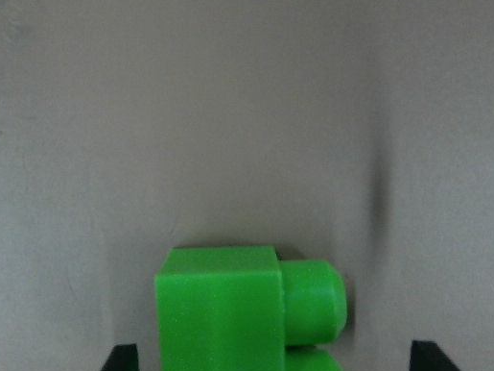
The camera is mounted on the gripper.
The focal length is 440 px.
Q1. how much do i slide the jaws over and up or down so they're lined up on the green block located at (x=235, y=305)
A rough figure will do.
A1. Left by 1cm, up by 3cm

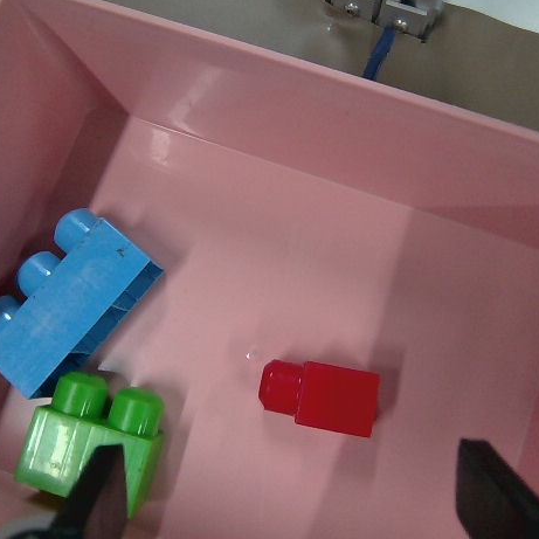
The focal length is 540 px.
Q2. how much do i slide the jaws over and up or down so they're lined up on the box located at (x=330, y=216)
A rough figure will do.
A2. Right by 4cm, up by 7cm

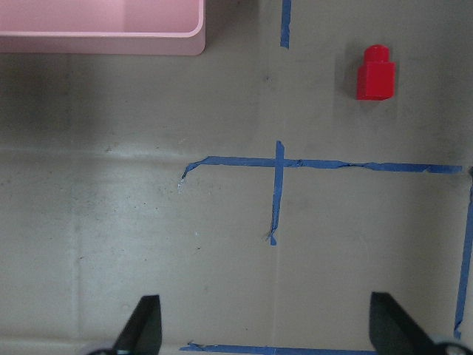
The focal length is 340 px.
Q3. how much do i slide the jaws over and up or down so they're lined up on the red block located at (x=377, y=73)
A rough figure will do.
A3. Right by 14cm, up by 15cm

